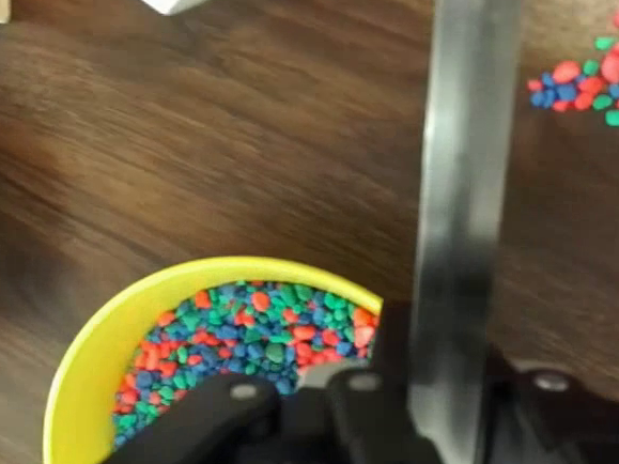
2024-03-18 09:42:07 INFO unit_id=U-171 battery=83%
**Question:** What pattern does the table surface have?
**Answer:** The table has a dark brown wood-grain pattern.

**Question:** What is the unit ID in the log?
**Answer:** U-171

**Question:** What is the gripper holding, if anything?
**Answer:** A long, shiny silver strip rises from between the black gripper parts, but it isn't clear whether it is being held.

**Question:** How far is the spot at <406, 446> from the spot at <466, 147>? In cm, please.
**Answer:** 5.4cm

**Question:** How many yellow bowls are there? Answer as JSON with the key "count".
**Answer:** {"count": 1}

